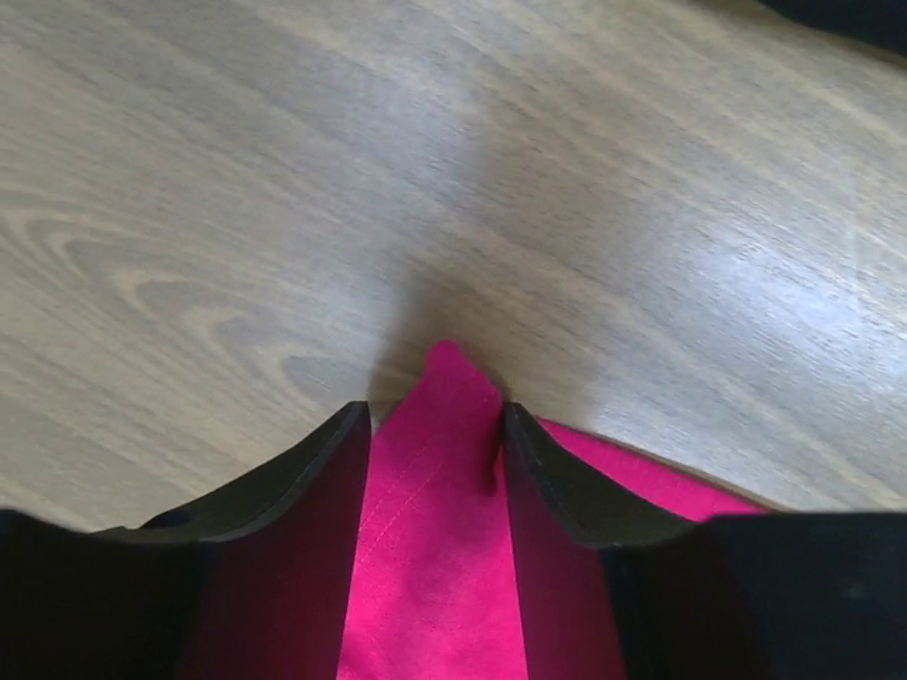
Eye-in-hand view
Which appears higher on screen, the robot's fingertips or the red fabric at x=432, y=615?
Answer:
The robot's fingertips are higher in the 2D image.
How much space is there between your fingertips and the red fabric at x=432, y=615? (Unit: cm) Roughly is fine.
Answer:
8 cm from the fingertips.
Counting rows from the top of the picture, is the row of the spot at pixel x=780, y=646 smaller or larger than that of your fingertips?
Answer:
The row number is larger for the spot at pixel x=780, y=646.
